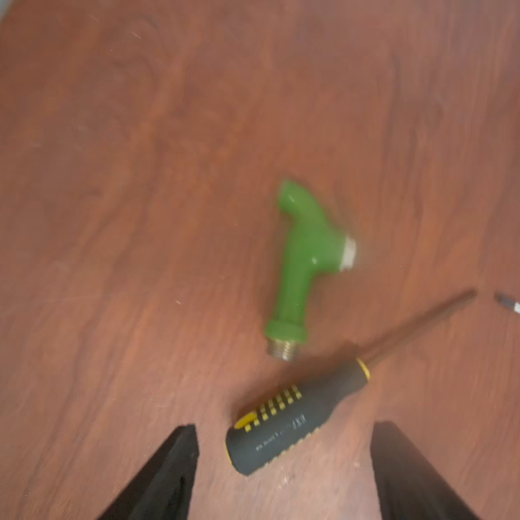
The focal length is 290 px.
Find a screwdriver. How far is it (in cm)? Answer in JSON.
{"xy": [291, 416], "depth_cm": 16.8}
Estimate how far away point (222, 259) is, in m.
0.199
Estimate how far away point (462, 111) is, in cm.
22.4
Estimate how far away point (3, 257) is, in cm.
19.1
